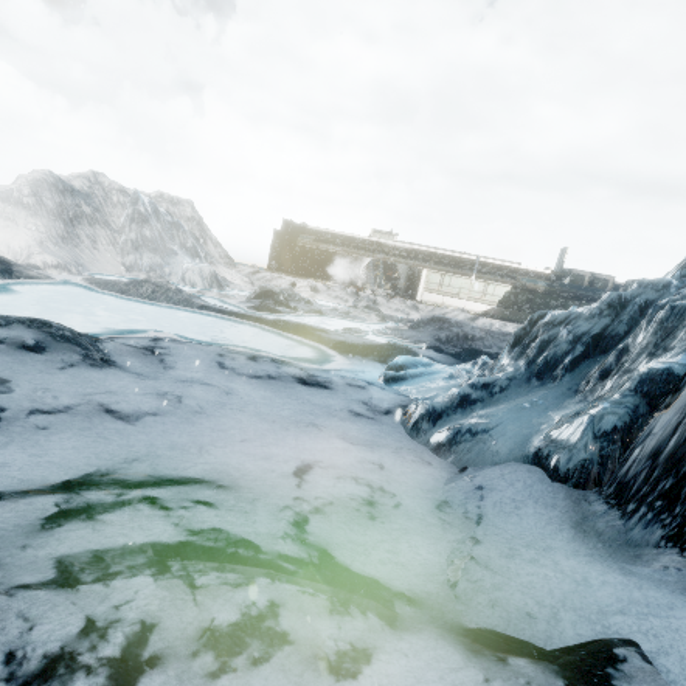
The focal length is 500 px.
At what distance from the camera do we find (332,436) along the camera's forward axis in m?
9.75

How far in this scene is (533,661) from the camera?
414cm

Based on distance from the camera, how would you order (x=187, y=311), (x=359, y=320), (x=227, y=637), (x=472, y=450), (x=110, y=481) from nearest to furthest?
(x=227, y=637)
(x=110, y=481)
(x=472, y=450)
(x=187, y=311)
(x=359, y=320)

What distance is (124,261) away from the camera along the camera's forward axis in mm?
32076

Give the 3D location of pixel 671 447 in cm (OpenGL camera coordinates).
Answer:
(426, -139, -659)

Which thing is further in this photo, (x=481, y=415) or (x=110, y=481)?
(x=481, y=415)

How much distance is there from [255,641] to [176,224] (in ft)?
122

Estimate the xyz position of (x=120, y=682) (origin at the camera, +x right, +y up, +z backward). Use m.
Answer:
(-1.49, -2.27, -3.04)

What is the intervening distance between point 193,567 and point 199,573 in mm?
112

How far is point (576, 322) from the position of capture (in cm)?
1125

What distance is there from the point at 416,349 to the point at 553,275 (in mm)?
27900

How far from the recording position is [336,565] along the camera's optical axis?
519 centimetres

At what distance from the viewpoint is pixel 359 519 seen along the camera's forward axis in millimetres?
6485

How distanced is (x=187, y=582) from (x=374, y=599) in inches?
71.5

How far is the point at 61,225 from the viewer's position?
29.3 m

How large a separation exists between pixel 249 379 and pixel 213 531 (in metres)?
7.59

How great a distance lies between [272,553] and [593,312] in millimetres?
9084

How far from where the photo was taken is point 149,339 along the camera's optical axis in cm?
1474

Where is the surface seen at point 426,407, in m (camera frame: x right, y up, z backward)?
(1.80, -1.44, -10.88)

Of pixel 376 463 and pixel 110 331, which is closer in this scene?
pixel 376 463

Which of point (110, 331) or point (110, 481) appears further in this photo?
point (110, 331)

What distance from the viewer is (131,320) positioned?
19221 millimetres

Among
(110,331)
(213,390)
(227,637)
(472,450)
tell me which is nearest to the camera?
(227,637)
